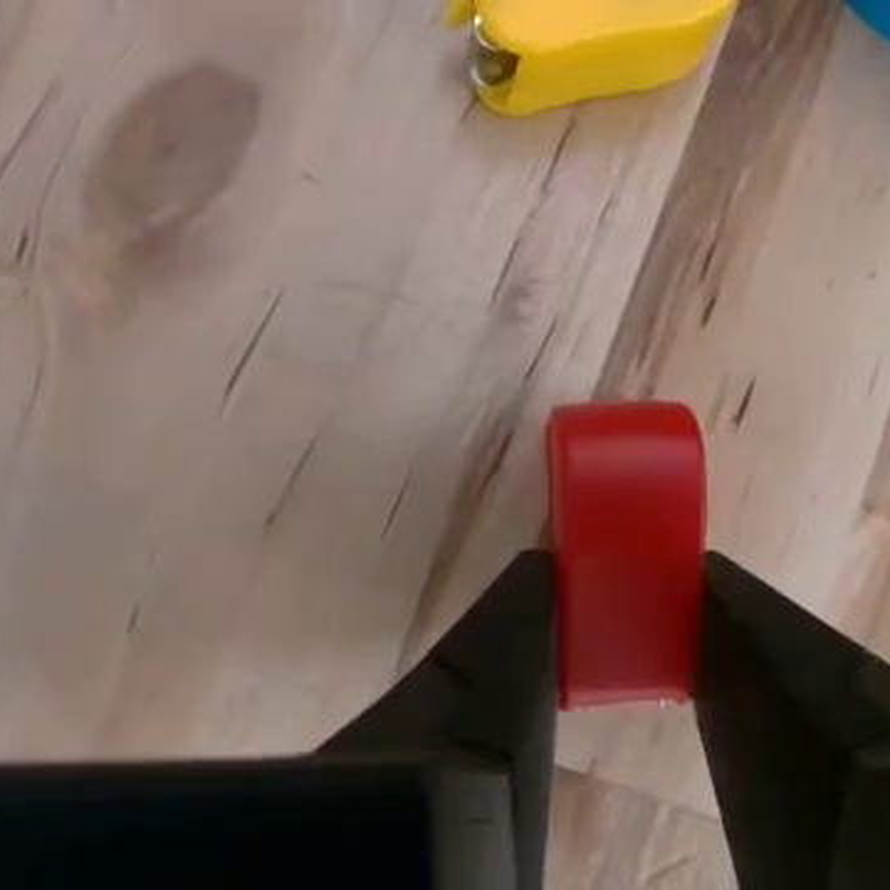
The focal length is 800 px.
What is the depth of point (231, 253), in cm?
10.4
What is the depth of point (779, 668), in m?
0.072
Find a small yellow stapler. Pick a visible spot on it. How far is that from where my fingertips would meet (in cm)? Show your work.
Where the fingertips would meet: at (634, 581), depth: about 10.9 cm
Small yellow stapler: at (564, 50), depth: about 10.1 cm
Ahead = object depth - fingertip depth = 10.1 - 10.9 = -0.8 cm
Right of the fingertips: about -1.0 cm
Down from the fingertips: about -6.8 cm
Straight-line distance = sqrt(ahead^2 + right^2 + down^2) = sqrt((-0.8)^2 + (-1.0)^2 + (-6.8)^2) = 6.9 cm
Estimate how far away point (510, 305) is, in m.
0.110
